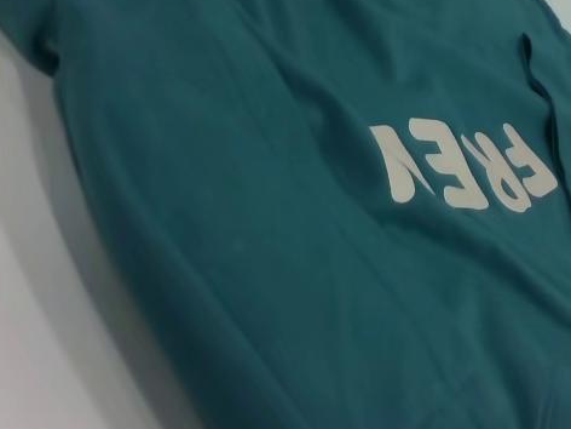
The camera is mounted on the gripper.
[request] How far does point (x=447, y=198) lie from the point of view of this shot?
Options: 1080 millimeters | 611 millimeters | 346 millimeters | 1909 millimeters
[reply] 346 millimeters
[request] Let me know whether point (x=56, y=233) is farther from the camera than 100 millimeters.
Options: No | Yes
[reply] Yes
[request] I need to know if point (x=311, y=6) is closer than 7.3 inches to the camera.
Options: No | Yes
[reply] No
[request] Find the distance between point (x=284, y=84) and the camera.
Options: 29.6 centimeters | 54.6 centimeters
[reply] 29.6 centimeters
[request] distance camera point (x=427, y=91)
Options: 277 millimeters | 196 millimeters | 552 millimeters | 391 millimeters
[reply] 391 millimeters
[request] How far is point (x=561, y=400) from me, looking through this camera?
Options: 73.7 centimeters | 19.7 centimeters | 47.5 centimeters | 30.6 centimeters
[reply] 30.6 centimeters
